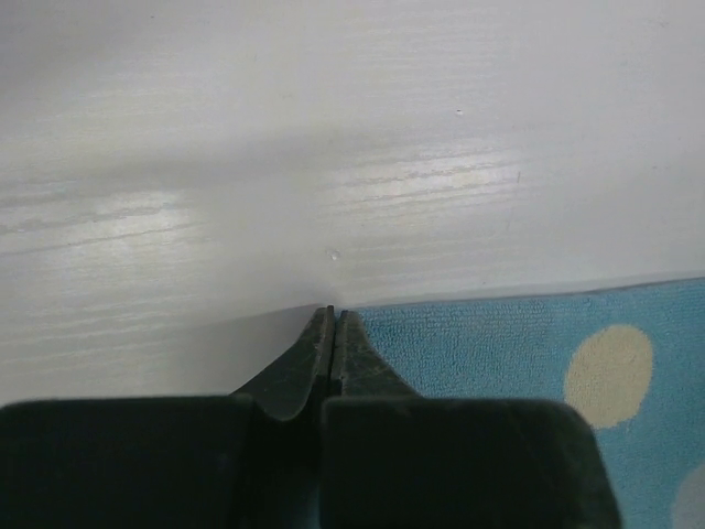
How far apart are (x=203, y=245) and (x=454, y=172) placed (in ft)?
0.296

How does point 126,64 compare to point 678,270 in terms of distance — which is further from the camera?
point 678,270

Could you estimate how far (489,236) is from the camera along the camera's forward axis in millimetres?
162

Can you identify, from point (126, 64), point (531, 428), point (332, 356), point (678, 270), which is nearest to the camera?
point (531, 428)

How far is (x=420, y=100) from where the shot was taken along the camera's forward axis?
0.148 meters

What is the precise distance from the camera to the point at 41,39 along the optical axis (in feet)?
0.394

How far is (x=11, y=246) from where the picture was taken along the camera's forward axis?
0.411ft

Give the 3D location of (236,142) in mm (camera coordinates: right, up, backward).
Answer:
(-38, 41, -136)

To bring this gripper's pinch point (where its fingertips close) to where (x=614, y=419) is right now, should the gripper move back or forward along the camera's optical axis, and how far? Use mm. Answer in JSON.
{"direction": "forward", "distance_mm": 30}

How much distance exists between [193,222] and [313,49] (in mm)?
67

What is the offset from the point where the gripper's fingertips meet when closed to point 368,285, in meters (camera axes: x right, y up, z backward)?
(0.010, 0.011, -0.003)

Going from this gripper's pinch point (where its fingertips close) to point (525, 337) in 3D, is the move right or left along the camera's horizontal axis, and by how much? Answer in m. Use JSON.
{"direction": "right", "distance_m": 0.072}

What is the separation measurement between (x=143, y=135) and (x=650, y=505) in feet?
0.824

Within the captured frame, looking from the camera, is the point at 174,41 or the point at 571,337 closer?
the point at 174,41

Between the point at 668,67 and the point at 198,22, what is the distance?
0.177 metres

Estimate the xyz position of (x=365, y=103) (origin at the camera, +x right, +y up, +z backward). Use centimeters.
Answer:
(0.3, 5.6, -14.4)

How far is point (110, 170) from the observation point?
5.07 inches

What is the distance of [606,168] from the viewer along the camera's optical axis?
0.170 meters

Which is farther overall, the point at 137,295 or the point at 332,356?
the point at 137,295

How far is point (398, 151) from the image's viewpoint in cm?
14.9

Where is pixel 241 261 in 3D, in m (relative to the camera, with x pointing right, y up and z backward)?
(-0.037, 0.003, -0.141)

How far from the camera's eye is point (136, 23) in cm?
12.5

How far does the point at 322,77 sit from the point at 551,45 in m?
0.087

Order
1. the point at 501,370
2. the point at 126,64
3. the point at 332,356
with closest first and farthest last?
the point at 332,356, the point at 126,64, the point at 501,370

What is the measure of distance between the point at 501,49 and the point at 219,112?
0.101 m

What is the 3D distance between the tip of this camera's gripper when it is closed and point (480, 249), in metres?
0.059

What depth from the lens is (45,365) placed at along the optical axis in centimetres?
13.2
